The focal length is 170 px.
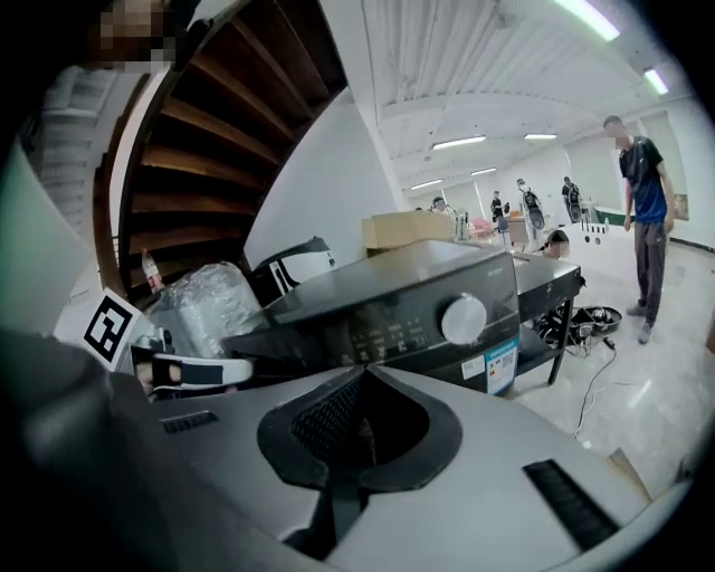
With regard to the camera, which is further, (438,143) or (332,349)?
(438,143)

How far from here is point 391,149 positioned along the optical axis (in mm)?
2788

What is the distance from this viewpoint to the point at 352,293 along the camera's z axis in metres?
0.258

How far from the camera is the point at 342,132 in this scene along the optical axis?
1.275m

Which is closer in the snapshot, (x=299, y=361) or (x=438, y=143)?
(x=299, y=361)

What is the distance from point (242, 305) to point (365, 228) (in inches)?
31.40

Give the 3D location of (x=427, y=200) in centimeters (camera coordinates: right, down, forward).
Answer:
(210.4, -285.4, 528.6)

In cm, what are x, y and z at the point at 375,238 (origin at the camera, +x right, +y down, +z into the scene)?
(5.7, -26.1, 96.2)

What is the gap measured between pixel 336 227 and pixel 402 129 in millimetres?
2298

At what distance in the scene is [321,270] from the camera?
3.917 feet

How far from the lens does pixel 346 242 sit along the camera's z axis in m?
1.577

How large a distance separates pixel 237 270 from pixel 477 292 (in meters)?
0.964

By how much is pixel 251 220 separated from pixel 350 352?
1872 millimetres

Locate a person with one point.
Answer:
(647, 212)

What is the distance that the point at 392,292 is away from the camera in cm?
20.7

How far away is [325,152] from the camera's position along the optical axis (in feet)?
4.357

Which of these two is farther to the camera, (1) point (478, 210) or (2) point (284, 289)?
(1) point (478, 210)

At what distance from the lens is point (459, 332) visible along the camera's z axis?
0.191 metres

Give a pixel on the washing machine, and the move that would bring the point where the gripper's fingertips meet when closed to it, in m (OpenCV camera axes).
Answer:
(401, 296), offset (0.051, -0.036, 0.099)
